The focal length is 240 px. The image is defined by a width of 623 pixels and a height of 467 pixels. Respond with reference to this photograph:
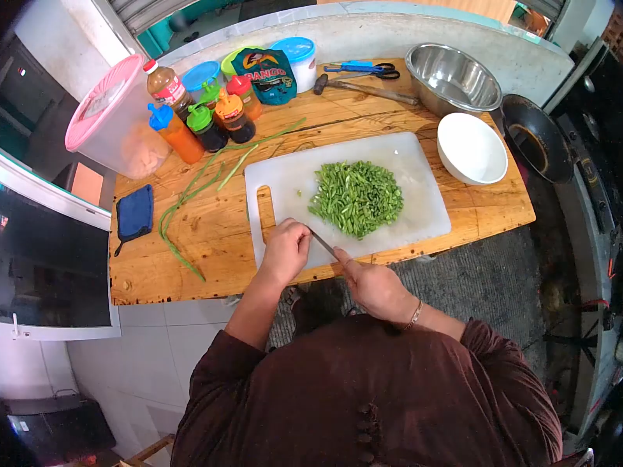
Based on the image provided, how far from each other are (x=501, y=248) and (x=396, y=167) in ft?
4.010

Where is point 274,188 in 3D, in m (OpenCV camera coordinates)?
(-0.077, -0.094, 0.495)

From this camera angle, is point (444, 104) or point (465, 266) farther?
point (465, 266)

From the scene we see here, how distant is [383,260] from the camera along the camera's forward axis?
44.5 centimetres

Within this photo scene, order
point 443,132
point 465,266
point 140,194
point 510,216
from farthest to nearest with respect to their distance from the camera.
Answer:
point 465,266
point 140,194
point 510,216
point 443,132

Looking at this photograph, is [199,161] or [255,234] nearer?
[255,234]

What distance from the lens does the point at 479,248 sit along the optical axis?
3.809 feet

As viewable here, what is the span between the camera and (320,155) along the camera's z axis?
1.633ft

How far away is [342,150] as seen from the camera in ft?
1.630

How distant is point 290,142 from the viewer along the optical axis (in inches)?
20.61

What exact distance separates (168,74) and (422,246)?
0.655 m

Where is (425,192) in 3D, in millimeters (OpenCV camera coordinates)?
(232, -83, 446)

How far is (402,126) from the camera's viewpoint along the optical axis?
508 millimetres

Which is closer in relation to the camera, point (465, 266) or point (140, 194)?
point (140, 194)

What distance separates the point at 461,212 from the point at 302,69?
493mm

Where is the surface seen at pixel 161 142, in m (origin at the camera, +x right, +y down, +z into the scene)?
(-0.430, -0.255, 0.549)

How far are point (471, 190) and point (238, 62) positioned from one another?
599 mm

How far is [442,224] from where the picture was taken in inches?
16.98

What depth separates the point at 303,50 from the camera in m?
0.440

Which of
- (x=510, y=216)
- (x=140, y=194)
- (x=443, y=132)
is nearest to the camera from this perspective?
(x=443, y=132)

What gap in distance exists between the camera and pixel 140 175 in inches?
21.43

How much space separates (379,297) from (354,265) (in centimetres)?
6.7

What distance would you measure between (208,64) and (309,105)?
299 mm
